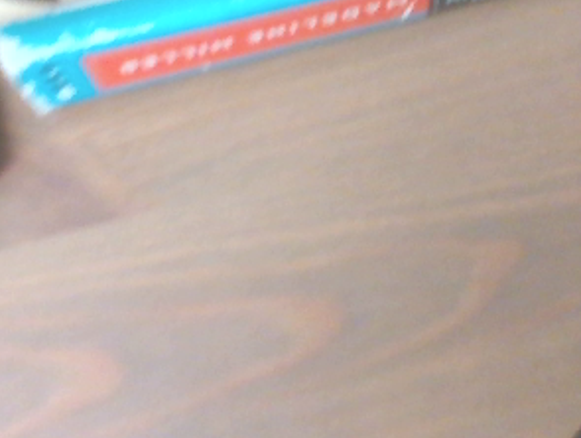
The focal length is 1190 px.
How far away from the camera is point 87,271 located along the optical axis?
0.250 m

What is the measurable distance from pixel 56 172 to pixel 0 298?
0.029 metres

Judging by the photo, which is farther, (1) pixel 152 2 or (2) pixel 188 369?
(2) pixel 188 369

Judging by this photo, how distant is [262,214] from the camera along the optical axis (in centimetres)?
24.8

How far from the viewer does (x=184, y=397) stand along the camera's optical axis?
249 mm

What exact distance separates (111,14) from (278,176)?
6.1 centimetres

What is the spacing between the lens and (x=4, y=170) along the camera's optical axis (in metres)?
0.250

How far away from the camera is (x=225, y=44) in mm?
215

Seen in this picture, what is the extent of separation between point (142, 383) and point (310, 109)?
0.067 metres

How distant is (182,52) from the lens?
21.4 centimetres

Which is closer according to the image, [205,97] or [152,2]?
[152,2]

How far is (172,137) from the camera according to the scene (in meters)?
0.249

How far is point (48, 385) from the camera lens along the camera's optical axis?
0.822 feet

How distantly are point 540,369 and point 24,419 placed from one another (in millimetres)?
107

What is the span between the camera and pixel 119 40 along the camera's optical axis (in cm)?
20.3

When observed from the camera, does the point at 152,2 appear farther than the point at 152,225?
No

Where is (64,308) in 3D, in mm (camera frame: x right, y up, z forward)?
(-48, -19, 250)

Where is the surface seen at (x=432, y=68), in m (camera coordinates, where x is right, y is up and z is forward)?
(0.029, 0.031, 0.246)

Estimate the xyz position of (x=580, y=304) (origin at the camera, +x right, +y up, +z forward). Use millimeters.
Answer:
(58, -17, 245)

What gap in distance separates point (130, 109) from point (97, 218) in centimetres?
2.4

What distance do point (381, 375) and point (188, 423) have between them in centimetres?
4.1
